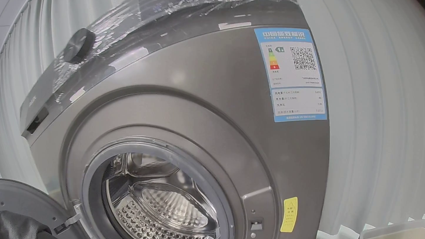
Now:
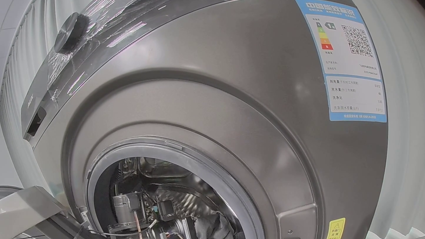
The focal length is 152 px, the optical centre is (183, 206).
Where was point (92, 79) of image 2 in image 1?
[95, 88]
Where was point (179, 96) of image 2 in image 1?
[164, 106]
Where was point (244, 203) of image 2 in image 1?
[214, 188]
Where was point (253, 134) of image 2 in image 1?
[218, 135]
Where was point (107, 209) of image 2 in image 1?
[99, 202]
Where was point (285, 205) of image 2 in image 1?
[247, 189]
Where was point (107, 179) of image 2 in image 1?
[101, 174]
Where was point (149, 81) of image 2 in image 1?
[142, 94]
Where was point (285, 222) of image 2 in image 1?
[248, 203]
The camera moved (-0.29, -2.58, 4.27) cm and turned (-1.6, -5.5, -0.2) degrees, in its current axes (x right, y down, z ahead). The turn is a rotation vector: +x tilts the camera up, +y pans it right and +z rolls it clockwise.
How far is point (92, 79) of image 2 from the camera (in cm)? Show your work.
In image 1: (95, 88)
Lens distortion: too large to triangulate
Depth ~ 12.7 cm
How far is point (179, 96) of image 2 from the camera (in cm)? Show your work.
In image 1: (164, 106)
Lens distortion: too large to triangulate
Depth ~ 12.2 cm
